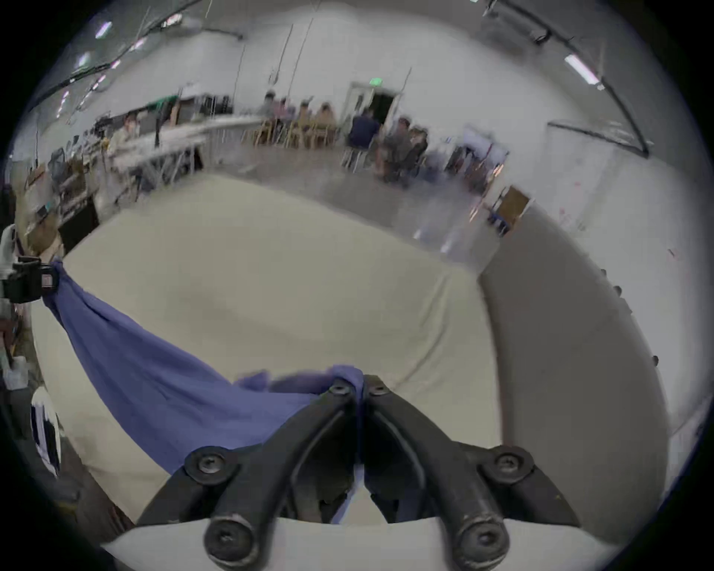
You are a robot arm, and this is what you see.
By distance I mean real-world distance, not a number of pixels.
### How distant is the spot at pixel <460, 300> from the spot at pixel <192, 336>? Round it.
around 102 cm

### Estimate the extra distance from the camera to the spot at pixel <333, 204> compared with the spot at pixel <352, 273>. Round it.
around 154 cm

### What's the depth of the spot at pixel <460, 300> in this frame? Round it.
around 89 cm

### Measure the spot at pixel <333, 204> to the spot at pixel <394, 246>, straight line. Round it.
around 157 cm

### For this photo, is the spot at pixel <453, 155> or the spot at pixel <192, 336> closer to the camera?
the spot at pixel <192, 336>

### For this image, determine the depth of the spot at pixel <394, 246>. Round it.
around 104 cm

